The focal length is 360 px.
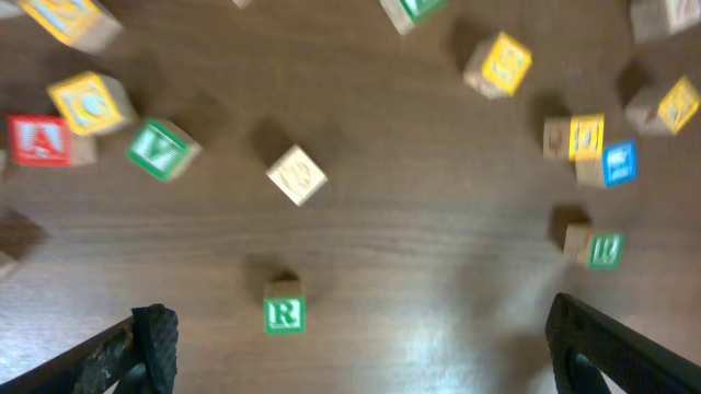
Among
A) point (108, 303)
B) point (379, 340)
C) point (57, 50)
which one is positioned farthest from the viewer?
point (379, 340)

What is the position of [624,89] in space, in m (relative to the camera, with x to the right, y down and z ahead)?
(0.245, -0.097, 0.316)

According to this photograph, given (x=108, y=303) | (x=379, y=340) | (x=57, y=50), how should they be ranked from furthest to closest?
(x=379, y=340) → (x=108, y=303) → (x=57, y=50)

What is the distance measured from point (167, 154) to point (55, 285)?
5.62 inches

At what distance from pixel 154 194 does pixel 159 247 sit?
4.2 centimetres

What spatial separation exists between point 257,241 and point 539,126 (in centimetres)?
25.9

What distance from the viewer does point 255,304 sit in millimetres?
296

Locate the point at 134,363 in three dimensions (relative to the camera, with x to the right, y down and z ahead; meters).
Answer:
(-0.048, 0.037, 0.078)

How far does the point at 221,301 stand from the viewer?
11.44 inches

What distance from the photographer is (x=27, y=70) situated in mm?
237

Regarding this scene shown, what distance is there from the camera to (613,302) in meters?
0.360

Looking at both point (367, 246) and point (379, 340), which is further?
point (379, 340)

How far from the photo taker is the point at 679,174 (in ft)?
1.126

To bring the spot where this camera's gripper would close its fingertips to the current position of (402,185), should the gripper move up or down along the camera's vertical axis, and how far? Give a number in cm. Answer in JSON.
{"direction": "up", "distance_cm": 4.4}

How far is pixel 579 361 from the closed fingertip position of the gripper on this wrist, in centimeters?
5.5

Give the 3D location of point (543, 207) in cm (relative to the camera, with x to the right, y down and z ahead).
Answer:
(17.7, 0.9, 32.5)

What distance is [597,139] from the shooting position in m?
0.285

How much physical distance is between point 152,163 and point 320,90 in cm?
12.9

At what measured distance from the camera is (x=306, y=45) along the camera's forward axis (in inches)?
10.39

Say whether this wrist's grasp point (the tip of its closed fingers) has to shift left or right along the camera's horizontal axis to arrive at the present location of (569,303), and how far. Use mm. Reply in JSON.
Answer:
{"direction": "right", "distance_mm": 54}

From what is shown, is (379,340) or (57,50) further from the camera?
(379,340)

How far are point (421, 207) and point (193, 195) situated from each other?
18.3cm

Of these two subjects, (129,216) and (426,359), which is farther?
(426,359)

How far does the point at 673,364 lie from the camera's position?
61 mm

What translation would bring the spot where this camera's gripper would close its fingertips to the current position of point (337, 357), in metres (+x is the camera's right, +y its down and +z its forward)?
(-0.011, 0.110, 0.224)

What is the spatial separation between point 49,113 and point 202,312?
0.594ft

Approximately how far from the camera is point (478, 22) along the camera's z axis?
0.282 m
